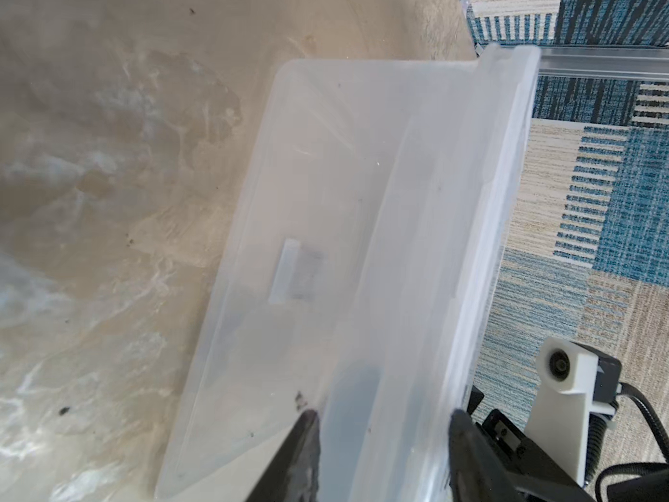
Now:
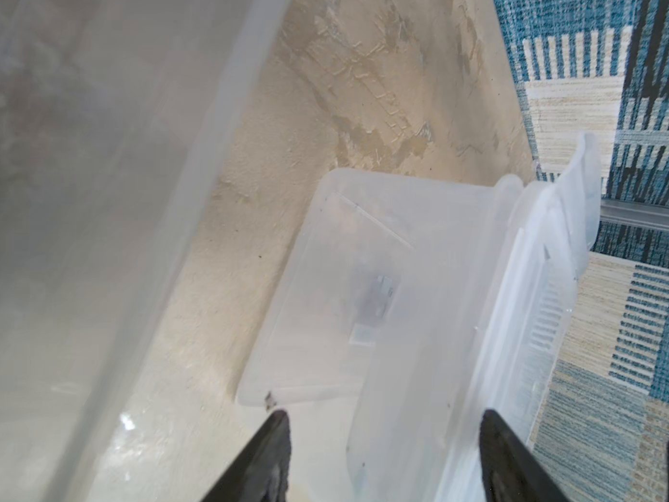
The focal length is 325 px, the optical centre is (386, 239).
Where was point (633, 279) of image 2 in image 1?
[581, 144]
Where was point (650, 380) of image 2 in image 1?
[594, 253]
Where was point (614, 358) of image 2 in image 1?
[559, 237]
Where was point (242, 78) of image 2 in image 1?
out of view
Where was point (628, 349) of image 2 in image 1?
[574, 224]
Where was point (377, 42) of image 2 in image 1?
out of view
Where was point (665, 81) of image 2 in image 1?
out of view
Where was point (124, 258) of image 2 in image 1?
out of view
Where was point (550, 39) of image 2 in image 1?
out of view
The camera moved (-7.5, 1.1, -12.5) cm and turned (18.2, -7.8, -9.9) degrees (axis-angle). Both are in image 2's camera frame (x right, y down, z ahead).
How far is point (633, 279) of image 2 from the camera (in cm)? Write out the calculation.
Same point in image 1: (581, 144)
Lens distortion: small
Without the rotation = (581, 144) rotated by (-18.2, 7.8, 9.9) degrees = (646, 287)
Parallax in x = 646 − 633 = 13 px
Pixels from centre = 646 − 386 = 260 px
Depth = (focal length × move right − pixels from centre × move ahead) / parallax = (325 × (-7.5) − 260 × (-12.5)) / 13 = (-2437.5 − (-3250)) / 13 = 812.5 / 13 = 62.5 cm
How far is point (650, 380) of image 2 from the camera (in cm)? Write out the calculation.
Same point in image 1: (594, 253)
Lens distortion: small, but non-square pixels can throw off triangulation
Depth by eye ≈ 56.3 cm
